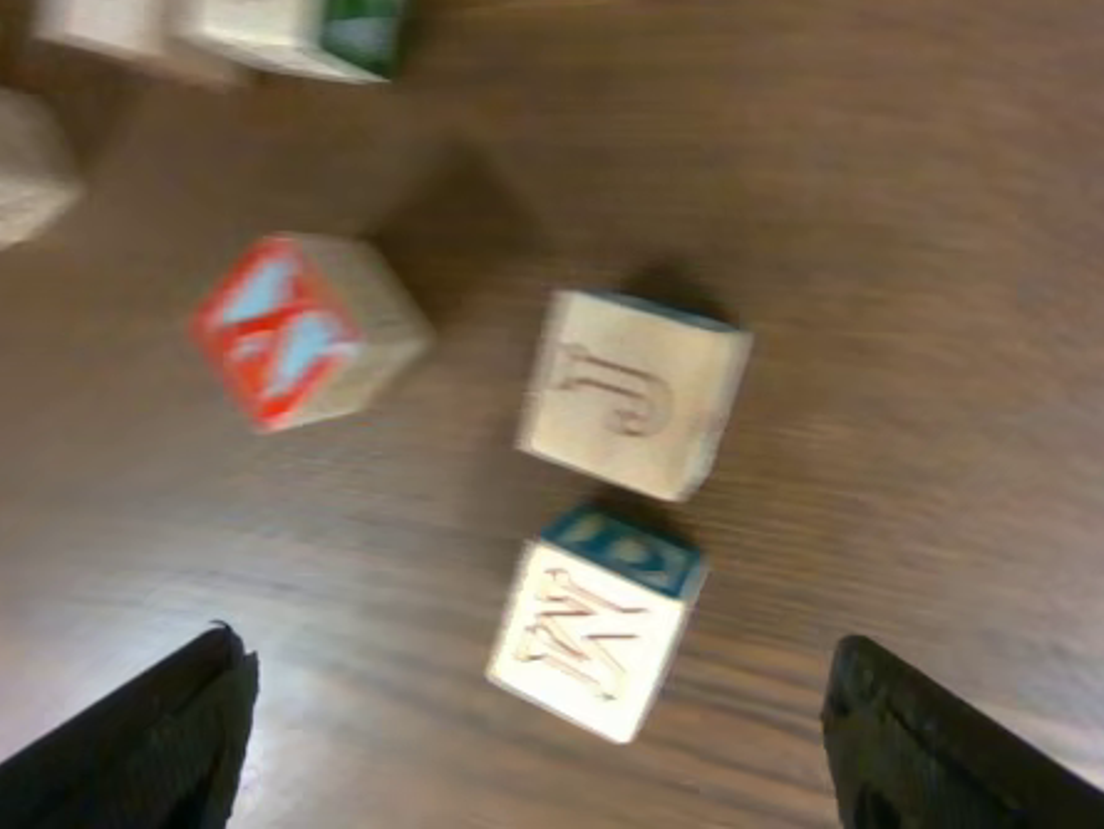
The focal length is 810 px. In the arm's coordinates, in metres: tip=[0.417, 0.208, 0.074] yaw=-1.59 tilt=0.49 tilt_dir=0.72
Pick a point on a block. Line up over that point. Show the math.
Block: at (609, 579)
Where the gripper would land: (659, 522)
Error right in the picture ≈ -0.005 m
Error up in the picture ≈ -0.005 m
Picture right, in the arm's axes = (cos(yaw), sin(yaw)) = (cos(-1.59), sin(-1.59)) = (-0.019, -1.000)
Picture up, in the arm's axes = (-sin(yaw), cos(yaw)) = (1.000, -0.019)
Move = error right × picture right + error up × picture up = -0.005 × (-0.019, -1.000) + (-0.005) × (1.000, -0.019) = (-0.005, 0.005) m
Target = tip + move = (0.417, 0.208) + (-0.005, 0.005) = (0.412, 0.213) m
Distance to move = √((-0.005)² + 0.005²) = 0.007 m
Lined up before moving (within 0.02 m)? 0.007 < 0.02, so yes
